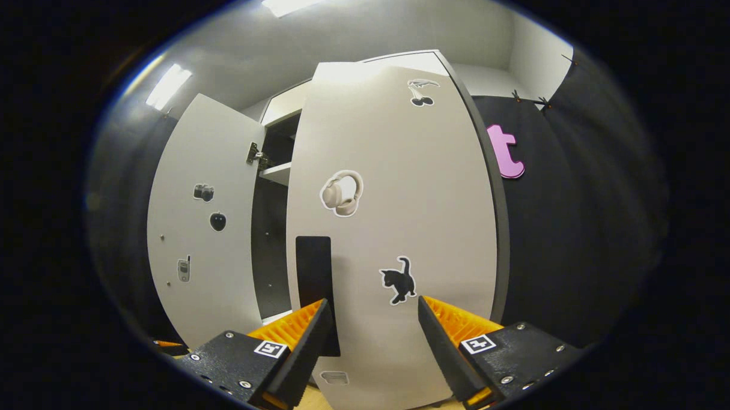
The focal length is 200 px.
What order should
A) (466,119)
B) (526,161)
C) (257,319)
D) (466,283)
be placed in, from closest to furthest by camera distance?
(466,283) < (466,119) < (257,319) < (526,161)

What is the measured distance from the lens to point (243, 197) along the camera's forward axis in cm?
38.8

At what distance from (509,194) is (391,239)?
609mm

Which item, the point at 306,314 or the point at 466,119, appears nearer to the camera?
the point at 306,314

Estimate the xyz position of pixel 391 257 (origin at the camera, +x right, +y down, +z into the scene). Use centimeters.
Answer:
(3.1, 6.9, 21.4)

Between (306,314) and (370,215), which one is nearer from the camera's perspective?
(306,314)

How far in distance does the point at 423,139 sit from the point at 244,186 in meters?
0.40

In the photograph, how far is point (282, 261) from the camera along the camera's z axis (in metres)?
0.50

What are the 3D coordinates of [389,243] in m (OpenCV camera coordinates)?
(0.028, 0.051, 0.218)

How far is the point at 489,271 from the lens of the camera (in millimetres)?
187

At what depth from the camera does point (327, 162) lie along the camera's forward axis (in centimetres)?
25.0

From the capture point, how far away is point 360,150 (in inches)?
9.68

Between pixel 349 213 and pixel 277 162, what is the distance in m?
0.38

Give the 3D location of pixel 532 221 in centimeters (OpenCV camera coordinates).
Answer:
(60.7, 6.3, 49.7)

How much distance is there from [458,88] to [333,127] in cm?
23.5

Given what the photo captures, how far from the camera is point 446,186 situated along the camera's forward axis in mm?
220

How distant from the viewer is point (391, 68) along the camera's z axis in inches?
11.05

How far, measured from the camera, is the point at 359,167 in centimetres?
24.1

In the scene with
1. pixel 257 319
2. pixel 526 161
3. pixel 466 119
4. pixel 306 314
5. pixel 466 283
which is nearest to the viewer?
pixel 306 314

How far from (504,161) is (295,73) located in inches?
84.76

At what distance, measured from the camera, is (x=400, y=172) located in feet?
0.76

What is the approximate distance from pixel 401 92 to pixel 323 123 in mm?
139
